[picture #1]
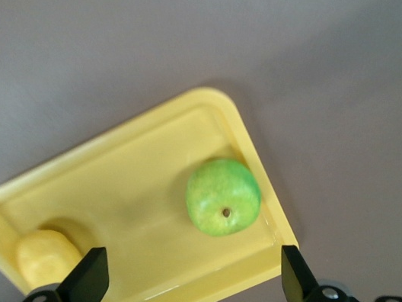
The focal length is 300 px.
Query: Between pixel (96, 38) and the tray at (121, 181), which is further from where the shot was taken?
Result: tray at (121, 181)
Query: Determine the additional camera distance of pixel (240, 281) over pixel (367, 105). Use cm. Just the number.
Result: 7.5
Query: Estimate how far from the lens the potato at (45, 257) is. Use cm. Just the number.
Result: 33.5
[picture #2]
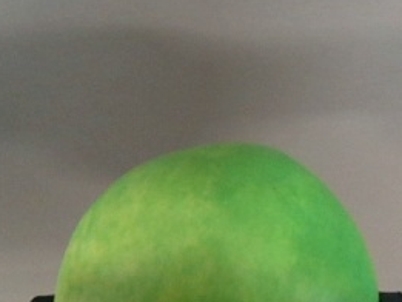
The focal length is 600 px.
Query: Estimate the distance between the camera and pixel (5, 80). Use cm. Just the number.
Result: 29.9
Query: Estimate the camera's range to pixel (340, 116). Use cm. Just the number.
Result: 28.6
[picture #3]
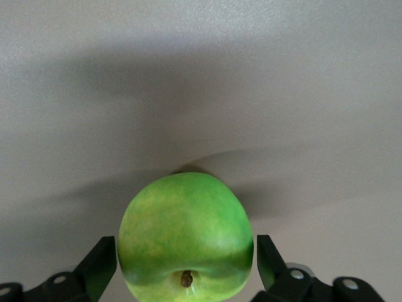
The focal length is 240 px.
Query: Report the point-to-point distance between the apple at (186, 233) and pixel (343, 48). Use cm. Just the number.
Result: 14.1
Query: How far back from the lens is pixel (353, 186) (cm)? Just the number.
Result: 18.6
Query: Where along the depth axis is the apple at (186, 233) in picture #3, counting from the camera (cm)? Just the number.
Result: 12.4
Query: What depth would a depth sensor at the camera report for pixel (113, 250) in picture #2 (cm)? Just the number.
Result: 14.0
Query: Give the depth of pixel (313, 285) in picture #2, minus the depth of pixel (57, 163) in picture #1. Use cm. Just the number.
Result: -19.1
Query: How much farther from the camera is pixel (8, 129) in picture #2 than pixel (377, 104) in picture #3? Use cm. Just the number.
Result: 15.6
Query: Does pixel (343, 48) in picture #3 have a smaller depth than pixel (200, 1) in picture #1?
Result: Yes
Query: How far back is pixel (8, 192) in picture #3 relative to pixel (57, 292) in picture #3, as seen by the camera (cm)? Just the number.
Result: 8.7
